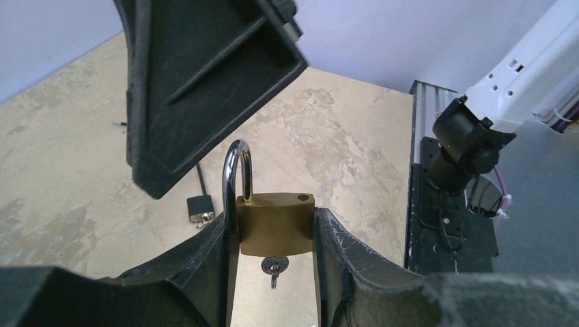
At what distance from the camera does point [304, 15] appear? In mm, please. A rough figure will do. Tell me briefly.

Roughly 648 millimeters.

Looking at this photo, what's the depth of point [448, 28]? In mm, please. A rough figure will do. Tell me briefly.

Roughly 581 millimeters from the viewpoint.

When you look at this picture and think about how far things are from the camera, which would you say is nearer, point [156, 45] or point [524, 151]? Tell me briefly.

Point [156, 45].

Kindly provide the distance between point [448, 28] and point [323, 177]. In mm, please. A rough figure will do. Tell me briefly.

roughly 408 millimeters

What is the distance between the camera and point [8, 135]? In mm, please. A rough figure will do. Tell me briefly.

Depth: 460 millimeters.

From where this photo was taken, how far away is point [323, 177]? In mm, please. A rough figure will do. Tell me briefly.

Roughly 476 millimeters.

